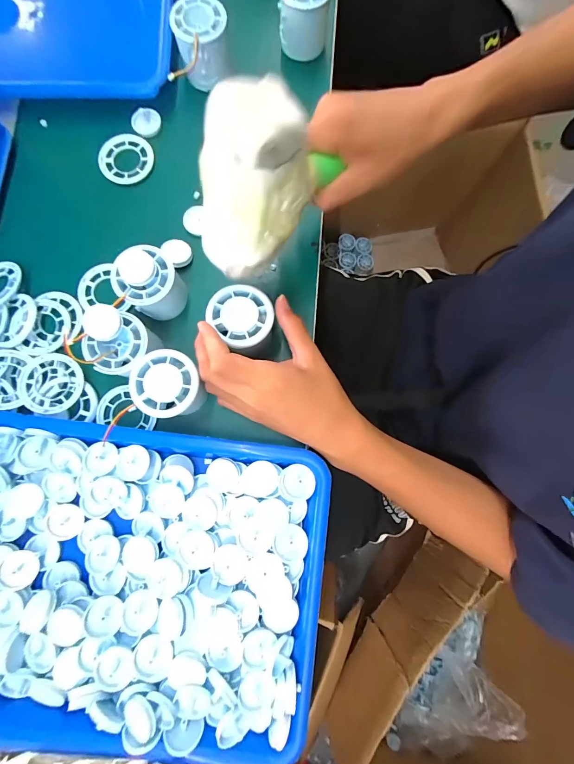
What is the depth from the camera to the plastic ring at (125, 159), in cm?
36.4
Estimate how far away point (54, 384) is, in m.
0.315
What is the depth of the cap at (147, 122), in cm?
36.8
